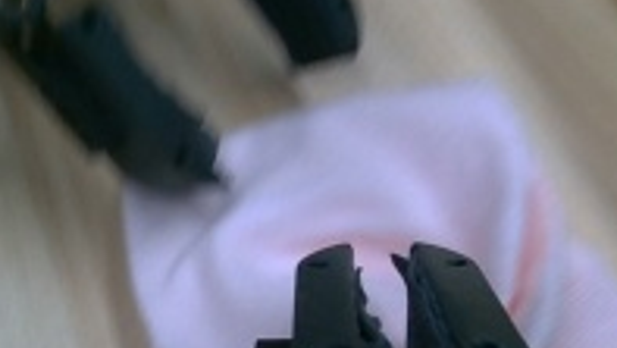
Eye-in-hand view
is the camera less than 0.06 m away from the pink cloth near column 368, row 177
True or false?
false
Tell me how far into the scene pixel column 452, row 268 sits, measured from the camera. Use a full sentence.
Relative to the camera, pixel column 452, row 268 sits at a depth of 0.081 m.
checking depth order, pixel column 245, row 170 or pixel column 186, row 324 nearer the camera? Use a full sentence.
Pixel column 245, row 170 and pixel column 186, row 324 differ in depth, and the closer of them is pixel column 186, row 324.
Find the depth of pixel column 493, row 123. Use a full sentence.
As far as I can tell, pixel column 493, row 123 is 0.122 m from the camera.
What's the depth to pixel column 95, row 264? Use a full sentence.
The camera is separated from pixel column 95, row 264 by 0.141 m.
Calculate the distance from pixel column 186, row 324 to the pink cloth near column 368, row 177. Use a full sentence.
The direct distance between pixel column 186, row 324 and the pink cloth near column 368, row 177 works out to 0.041 m.
